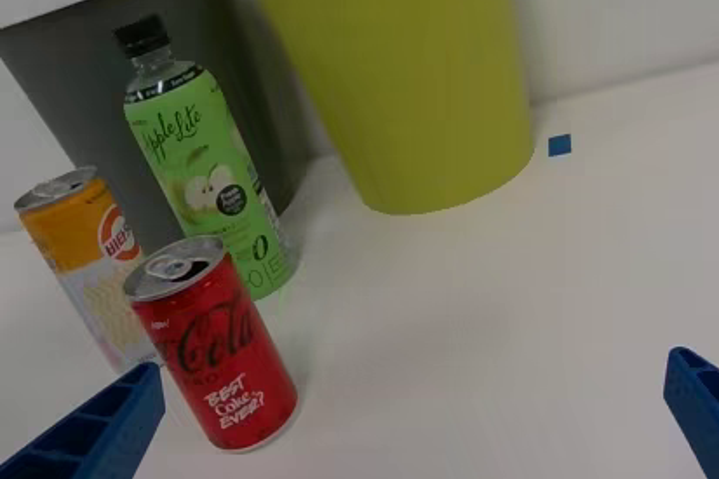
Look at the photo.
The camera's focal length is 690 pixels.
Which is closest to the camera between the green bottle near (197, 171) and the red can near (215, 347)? The red can
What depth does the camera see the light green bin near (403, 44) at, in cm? 46.8 cm
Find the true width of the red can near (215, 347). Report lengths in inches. 2.0 in
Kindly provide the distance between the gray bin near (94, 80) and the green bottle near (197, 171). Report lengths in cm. 11.5 cm
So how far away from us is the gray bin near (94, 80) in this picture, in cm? 48.7 cm
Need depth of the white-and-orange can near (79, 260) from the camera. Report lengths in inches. 16.2 in
